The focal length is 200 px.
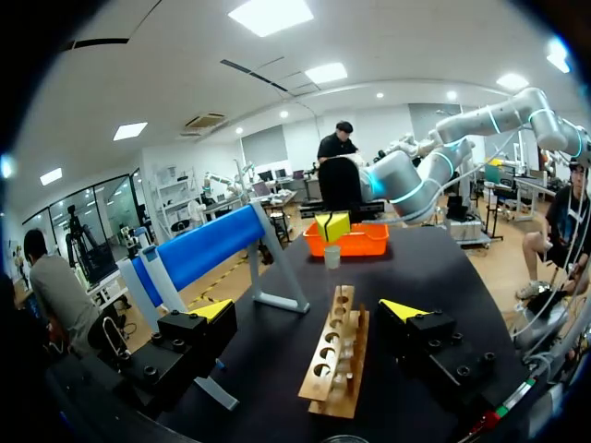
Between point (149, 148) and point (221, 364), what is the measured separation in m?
5.01

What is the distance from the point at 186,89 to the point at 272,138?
3.89m

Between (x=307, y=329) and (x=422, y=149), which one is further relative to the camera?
(x=422, y=149)

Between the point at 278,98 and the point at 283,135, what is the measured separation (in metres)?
2.13

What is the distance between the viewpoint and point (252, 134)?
5.67 meters

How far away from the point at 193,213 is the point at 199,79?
198.2cm

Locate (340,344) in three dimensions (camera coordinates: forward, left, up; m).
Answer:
(0.247, -0.051, -0.165)

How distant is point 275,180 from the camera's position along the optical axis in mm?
5709

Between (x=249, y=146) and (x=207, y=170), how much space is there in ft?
5.77

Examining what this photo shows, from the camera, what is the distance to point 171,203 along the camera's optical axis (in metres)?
3.82

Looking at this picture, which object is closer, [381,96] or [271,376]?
[271,376]

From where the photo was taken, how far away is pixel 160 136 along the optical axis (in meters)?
2.99

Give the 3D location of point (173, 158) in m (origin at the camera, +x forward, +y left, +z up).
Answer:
(3.828, 3.282, 1.809)

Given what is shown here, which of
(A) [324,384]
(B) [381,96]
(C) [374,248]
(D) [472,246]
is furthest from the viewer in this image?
(B) [381,96]

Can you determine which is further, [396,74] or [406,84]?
[406,84]

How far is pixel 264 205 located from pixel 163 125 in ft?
9.43

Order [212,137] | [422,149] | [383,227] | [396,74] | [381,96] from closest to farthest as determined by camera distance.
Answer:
[383,227] → [422,149] → [396,74] → [381,96] → [212,137]

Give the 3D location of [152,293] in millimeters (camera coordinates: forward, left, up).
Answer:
(191, 200, -82)

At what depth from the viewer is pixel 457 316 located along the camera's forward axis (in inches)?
11.72

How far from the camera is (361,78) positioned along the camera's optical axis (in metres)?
2.69

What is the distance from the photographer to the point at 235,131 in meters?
4.79

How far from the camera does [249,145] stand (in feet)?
19.17

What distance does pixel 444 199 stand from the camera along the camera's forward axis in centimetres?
358.9
